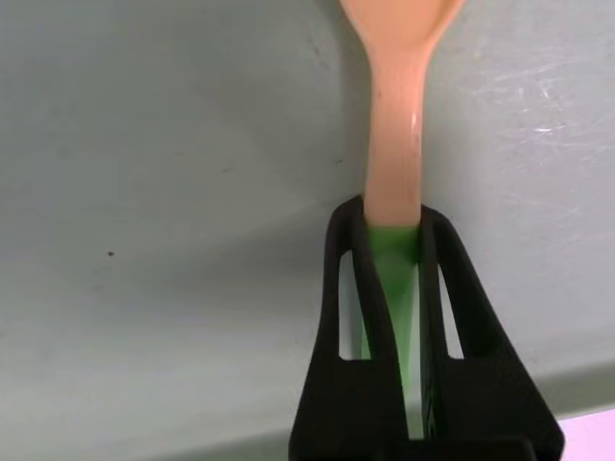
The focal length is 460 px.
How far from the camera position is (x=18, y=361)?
15.1cm

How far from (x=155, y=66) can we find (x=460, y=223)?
0.086m

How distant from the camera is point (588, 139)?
11.1 centimetres

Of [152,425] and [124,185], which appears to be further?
[152,425]

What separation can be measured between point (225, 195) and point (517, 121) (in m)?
0.077

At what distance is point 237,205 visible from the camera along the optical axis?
12.4cm

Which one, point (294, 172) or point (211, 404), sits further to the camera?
point (211, 404)

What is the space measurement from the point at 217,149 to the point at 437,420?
3.16 inches

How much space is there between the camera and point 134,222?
128 millimetres

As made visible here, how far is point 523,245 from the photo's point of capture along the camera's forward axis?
126 millimetres

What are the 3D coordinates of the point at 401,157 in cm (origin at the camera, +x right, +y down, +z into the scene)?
(2.6, -2.0, 12.5)

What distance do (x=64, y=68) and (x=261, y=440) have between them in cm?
12.8

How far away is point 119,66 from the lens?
11.0 cm

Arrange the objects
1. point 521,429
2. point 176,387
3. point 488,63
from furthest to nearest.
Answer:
point 176,387 > point 488,63 > point 521,429

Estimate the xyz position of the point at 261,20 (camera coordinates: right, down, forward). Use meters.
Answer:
(-0.010, -0.047, 0.104)

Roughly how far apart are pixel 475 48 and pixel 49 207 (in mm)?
114

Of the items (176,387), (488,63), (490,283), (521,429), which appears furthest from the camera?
(176,387)

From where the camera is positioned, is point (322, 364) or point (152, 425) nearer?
point (322, 364)

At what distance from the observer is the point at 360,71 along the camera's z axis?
10.7 centimetres

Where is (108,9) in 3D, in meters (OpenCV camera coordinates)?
(-0.043, -0.048, 0.105)

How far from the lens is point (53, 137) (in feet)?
0.389

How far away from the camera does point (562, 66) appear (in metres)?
0.104
